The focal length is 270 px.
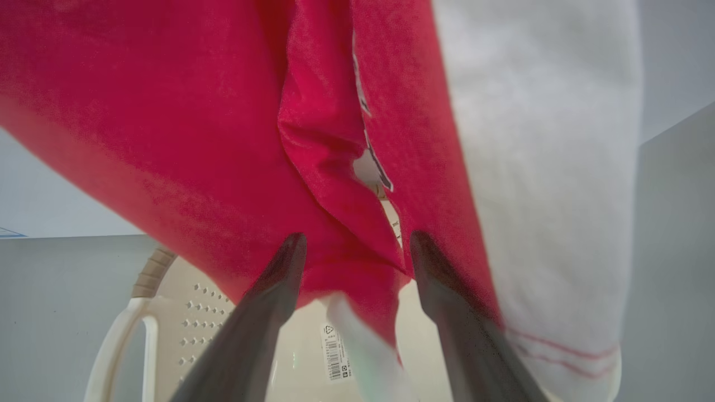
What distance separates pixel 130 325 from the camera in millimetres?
161

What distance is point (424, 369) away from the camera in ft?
0.88

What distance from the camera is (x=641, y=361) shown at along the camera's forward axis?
0.34m

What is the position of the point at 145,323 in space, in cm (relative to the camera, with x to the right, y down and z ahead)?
(-14.2, 8.7, 17.8)

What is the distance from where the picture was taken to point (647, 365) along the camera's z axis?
334 millimetres

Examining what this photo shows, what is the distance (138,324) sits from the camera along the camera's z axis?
16.9cm

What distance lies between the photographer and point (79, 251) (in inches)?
10.88

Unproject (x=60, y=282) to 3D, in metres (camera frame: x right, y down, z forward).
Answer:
(-0.304, 0.091, 0.262)

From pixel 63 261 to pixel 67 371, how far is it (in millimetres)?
108

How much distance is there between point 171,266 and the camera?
0.18 meters

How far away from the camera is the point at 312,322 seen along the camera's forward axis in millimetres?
279
